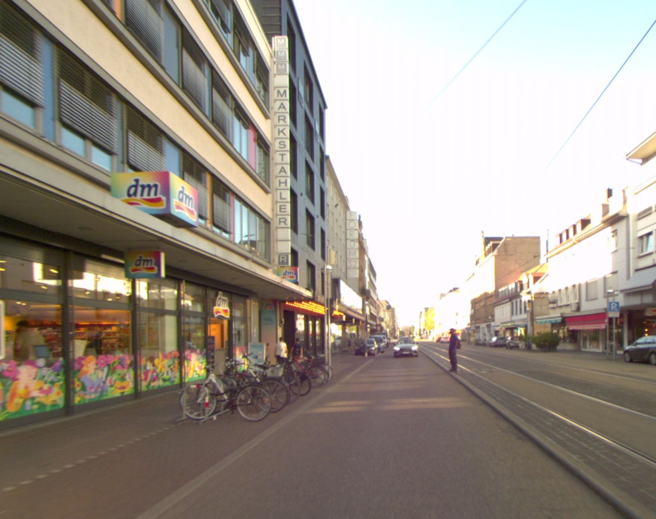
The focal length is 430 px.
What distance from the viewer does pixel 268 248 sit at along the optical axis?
71.3 feet

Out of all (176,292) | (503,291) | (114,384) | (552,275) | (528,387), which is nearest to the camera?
(114,384)

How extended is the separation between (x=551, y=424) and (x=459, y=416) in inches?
80.5

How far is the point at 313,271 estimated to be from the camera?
3160 cm

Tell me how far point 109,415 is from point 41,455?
3.07 metres

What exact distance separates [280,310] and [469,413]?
610 inches

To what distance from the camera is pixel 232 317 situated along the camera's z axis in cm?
1679

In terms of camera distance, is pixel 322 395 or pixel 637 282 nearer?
pixel 322 395

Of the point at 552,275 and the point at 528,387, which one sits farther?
the point at 552,275

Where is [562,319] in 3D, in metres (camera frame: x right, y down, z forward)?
(24.21, 5.95, 40.91)

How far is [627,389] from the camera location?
34.2ft

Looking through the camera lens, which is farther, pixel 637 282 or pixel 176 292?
pixel 637 282

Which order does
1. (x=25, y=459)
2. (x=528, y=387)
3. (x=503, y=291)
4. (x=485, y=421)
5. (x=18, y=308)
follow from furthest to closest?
(x=503, y=291), (x=528, y=387), (x=18, y=308), (x=485, y=421), (x=25, y=459)

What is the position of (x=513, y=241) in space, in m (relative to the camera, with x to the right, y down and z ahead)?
(34.19, -3.50, 76.44)

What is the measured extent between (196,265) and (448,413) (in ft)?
23.5

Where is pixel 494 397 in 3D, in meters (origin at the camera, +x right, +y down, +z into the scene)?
(4.19, 3.39, 9.95)

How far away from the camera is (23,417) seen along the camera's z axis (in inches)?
312

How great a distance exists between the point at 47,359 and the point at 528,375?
14454mm

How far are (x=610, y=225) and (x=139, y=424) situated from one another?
3578 centimetres

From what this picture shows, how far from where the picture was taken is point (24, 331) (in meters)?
10.5

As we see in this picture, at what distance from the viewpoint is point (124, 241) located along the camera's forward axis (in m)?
8.96

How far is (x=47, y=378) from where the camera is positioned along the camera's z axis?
28.0ft

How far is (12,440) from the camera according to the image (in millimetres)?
7558
